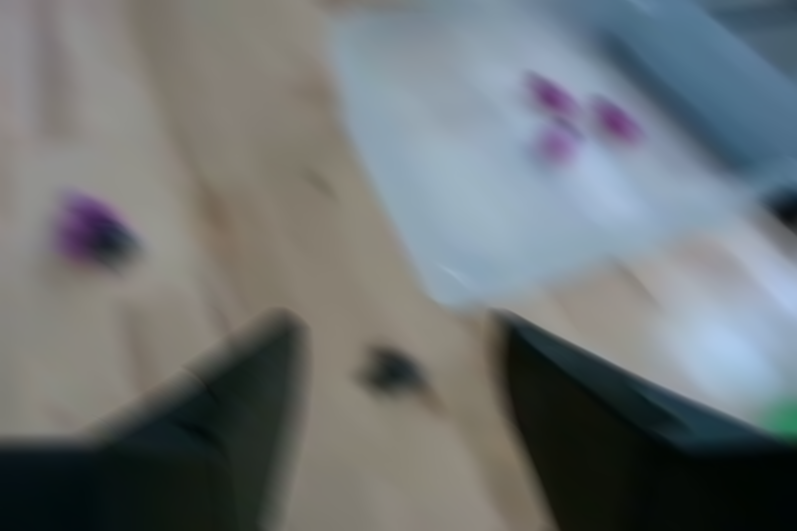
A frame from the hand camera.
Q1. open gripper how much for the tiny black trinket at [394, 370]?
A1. 1 in

